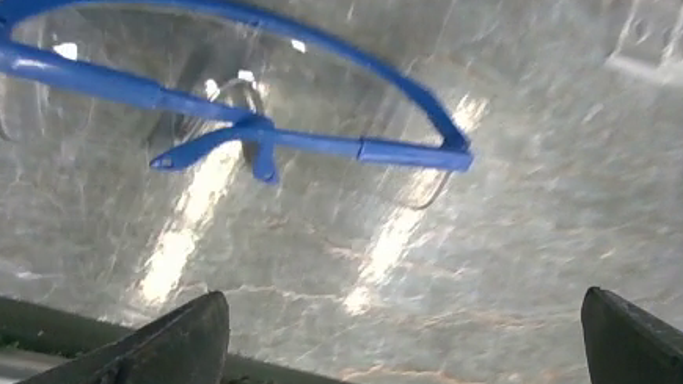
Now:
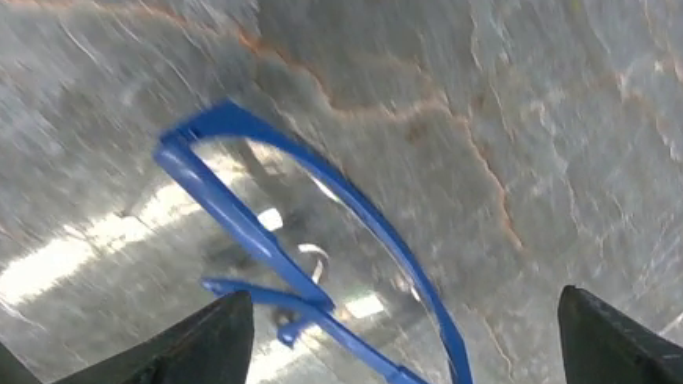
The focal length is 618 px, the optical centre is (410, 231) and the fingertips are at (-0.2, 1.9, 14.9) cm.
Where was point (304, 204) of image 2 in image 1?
[194, 43]
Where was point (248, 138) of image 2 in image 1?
[74, 4]
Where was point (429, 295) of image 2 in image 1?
[374, 67]
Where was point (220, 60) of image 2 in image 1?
out of view
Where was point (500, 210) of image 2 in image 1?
out of view
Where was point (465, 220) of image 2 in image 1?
out of view
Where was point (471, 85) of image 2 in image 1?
out of view
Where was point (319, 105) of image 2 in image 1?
out of view
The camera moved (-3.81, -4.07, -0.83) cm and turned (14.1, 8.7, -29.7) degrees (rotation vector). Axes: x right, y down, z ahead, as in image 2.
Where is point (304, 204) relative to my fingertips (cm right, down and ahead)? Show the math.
In image 1: (194, 43)
Lens distortion: small
With the camera's turn undone = (194, 43) rotated by (-14.1, -8.7, 29.7) degrees = (189, 85)
Shift in y = 85 - 204 = -119 px
Pixels from centre = 85 - 231 = -146 px
Depth = (focal length * move down - pixels from centre * move ahead) / shift = (618 * (-4.07) - (-146) * (-0.83)) / (-119) = (-2515.26 - 121.18) / (-119) = -2636.44 / (-119) = 22.2 cm
Right of the camera = (x - centre x) * depth / focal length = (304 - 410) * 22.2 / 618 = -3.8 cm
Down from the camera = (y - centre y) * depth / focal length = (204 - 231) * 22.2 / 618 = -1.0 cm
Offset = (right, down, depth) - fingertips = (-3.8, -1.0, 22.2) - (-0.2, 1.9, 14.9) = (-3.6, -2.9, 7.3) cm
Is that point where the fingertips would close? no
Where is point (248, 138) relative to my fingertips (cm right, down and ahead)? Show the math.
In image 1: (74, 4)
Lens distortion: small
With the camera's turn undone = (74, 4) rotated by (-14.1, -8.7, 29.7) degrees = (106, -7)
Shift in y = -7 - 138 = -145 px
Pixels from centre = -7 - 231 = -238 px
Depth = (focal length * move down - pixels from centre * move ahead) / shift = (618 * (-4.07) - (-238) * (-0.83)) / (-145) = (-2515.26 - 197.54) / (-145) = -2712.8 / (-145) = 18.7 cm
Right of the camera = (x - centre x) * depth / focal length = (248 - 410) * 18.7 / 618 = -4.9 cm
Down from the camera = (y - centre y) * depth / focal length = (138 - 231) * 18.7 / 618 = -2.8 cm
Offset = (right, down, depth) - fingertips = (-4.9, -2.8, 18.7) - (-0.2, 1.9, 14.9) = (-4.7, -4.7, 3.8) cm
Is that point where the fingertips would close? no
